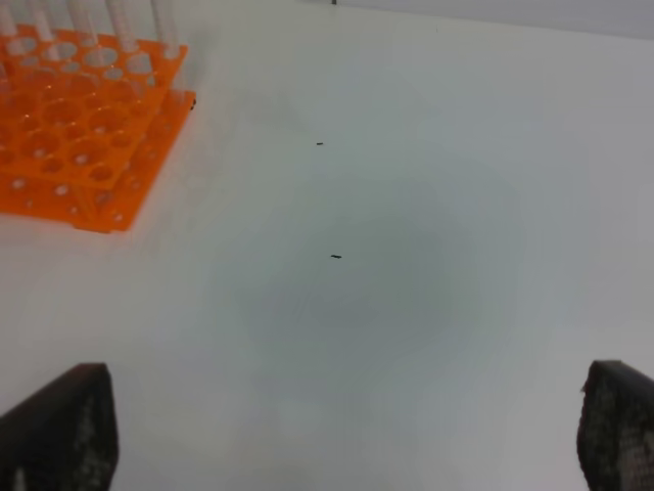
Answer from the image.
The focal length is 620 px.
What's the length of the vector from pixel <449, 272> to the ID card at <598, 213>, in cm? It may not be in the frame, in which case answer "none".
none
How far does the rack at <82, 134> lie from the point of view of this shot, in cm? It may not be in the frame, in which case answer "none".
Close to 47 cm.
